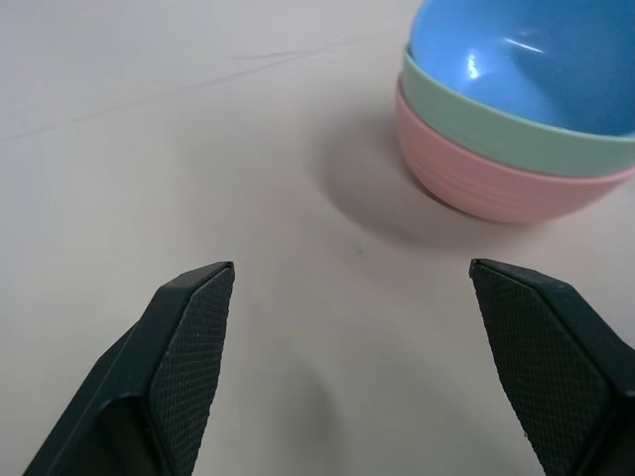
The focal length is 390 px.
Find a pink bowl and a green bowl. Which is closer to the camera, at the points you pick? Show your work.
Pink bowl: pixel (490, 190), depth ≈ 18.3 cm
Green bowl: pixel (519, 143), depth ≈ 15.9 cm
Compare the depths: 15.9 < 18.3
Answer: green bowl
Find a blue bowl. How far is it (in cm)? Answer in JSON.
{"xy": [550, 86], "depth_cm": 23.5}
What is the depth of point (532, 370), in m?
0.073
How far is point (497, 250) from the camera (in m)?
0.207
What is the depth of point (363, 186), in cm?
23.6
